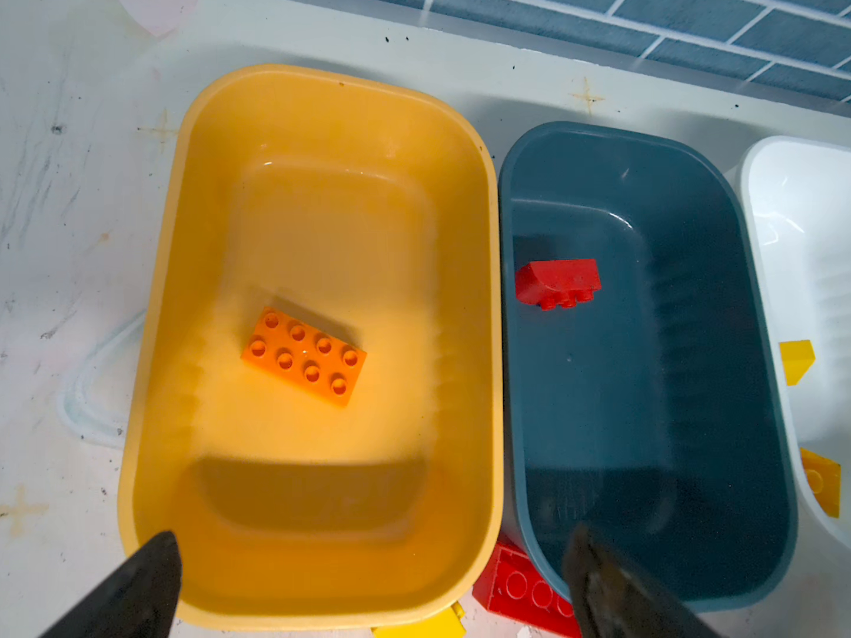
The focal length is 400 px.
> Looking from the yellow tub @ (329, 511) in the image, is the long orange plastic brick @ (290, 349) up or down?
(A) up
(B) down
(A) up
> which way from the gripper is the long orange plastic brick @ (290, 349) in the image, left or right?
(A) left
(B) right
(A) left
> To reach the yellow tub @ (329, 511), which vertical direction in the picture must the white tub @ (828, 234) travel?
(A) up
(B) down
(B) down
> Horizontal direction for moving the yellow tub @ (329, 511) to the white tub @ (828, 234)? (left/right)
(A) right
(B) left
(A) right
